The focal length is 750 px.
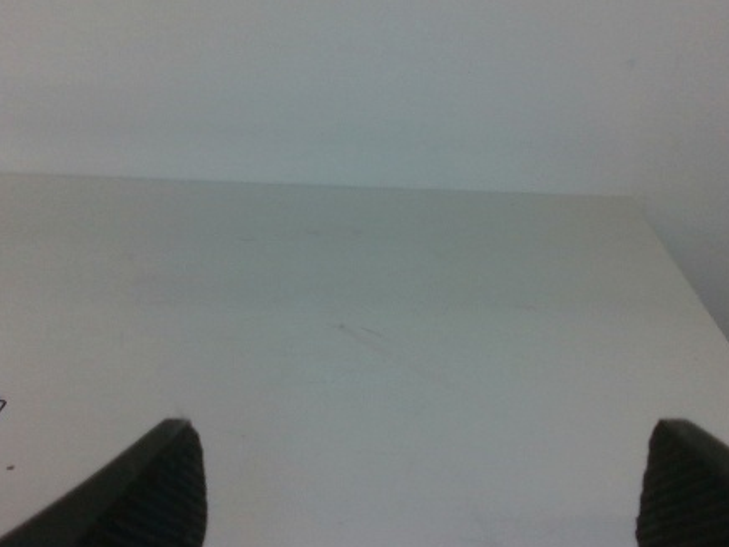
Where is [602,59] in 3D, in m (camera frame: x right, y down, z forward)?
(0.187, -0.168, 0.593)

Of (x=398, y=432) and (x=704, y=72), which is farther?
(x=704, y=72)

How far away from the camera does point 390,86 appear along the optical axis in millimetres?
602

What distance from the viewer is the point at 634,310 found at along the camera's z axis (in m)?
0.476

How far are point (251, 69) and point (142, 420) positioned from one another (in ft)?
1.075

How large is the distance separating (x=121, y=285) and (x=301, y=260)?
11.8 centimetres

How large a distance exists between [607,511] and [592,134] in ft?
1.241

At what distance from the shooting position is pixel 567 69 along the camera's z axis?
596mm

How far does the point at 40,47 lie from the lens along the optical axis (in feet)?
1.938

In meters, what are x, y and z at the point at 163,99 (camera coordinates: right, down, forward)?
(-0.161, -0.139, 0.608)

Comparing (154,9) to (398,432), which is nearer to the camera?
(398,432)

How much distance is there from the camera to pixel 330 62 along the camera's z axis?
594 millimetres

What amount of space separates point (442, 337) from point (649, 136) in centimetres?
30.3

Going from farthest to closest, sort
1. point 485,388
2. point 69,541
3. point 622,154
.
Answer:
point 622,154
point 485,388
point 69,541

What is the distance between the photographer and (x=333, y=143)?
0.624m

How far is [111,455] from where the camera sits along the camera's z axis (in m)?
0.343

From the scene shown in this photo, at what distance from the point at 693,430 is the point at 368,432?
10.31 inches

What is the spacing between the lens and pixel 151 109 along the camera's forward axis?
0.613 m

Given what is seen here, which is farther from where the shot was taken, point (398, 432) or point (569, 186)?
point (569, 186)

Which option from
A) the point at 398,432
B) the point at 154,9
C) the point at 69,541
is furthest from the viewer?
the point at 154,9

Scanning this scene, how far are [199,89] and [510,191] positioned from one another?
0.270 metres

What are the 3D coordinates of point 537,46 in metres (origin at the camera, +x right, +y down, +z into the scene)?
(0.135, -0.177, 0.588)

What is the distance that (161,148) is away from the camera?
62.7cm
